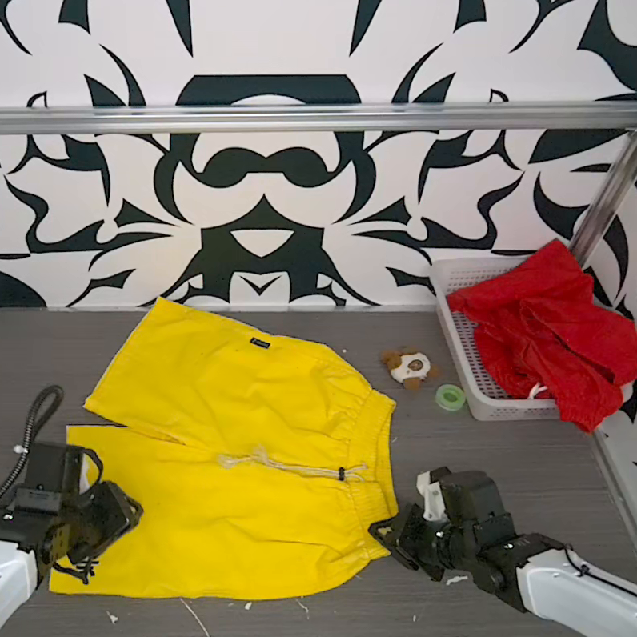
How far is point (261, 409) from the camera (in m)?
1.076
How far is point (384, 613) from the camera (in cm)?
86.2
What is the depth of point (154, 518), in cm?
94.5
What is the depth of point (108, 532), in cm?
76.3
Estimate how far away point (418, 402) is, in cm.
109.2
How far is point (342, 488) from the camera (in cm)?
94.7
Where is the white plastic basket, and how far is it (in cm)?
(454, 274), 119.9 cm
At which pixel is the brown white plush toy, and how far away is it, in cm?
(410, 369), 110.9 cm
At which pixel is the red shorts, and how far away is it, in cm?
(540, 323), 106.8 cm
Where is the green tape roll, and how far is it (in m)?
(451, 397), 1.098 m
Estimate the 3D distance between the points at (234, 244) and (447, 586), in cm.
70.2
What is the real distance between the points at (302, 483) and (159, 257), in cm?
51.9
